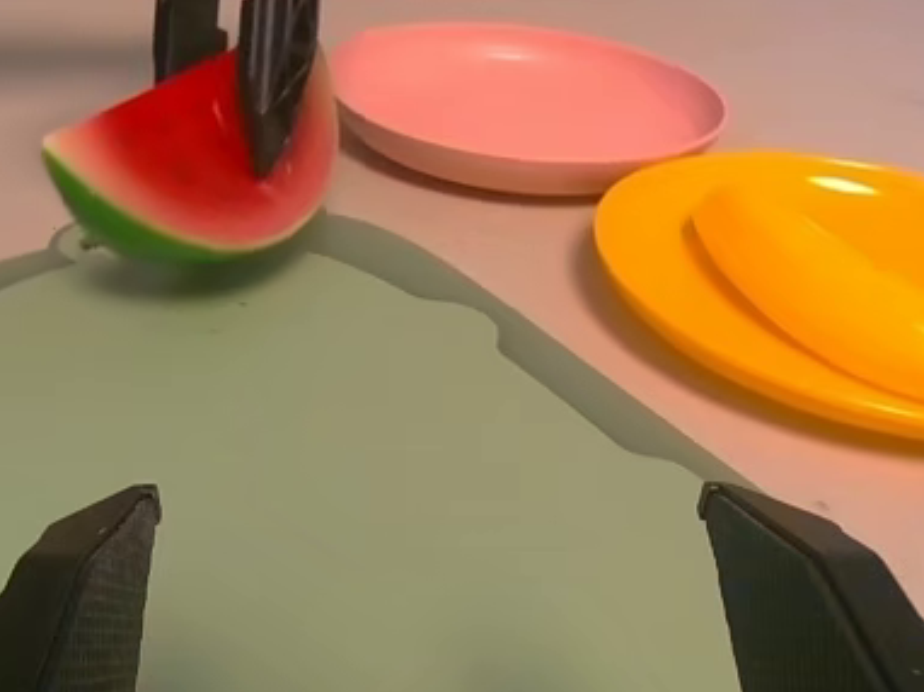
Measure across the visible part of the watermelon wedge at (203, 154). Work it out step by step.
Real size ≈ 6.1 cm
Opposite edges: (169, 81), (250, 253)
Size in the image = √((250 − 169)² + (253 − 81)²) = 190 px
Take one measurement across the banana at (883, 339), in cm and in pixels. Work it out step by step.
Real size ≈ 3.4 cm
Opposite edges: (865, 378), (910, 282)
Size in the image = √((910 − 865)² + (378 − 282)²) = 106 px
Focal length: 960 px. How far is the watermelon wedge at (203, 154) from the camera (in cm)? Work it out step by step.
Depth = focal length × real size / size in the image = 960 × 6.1 / 190 = 30.8 cm
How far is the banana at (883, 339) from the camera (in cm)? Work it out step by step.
Depth = focal length × real size / size in the image = 960 × 3.4 / 106 = 30.8 cm
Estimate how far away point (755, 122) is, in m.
0.486
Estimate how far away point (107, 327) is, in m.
0.306
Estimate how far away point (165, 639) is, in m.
0.217
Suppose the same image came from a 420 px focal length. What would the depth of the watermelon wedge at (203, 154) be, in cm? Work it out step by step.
Depth = focal length × real size / size in the image = 420 × 6.1 / 190 = 13.5 cm
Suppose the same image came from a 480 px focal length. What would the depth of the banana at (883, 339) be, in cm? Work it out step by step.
Depth = focal length × real size / size in the image = 480 × 3.4 / 106 = 15.4 cm
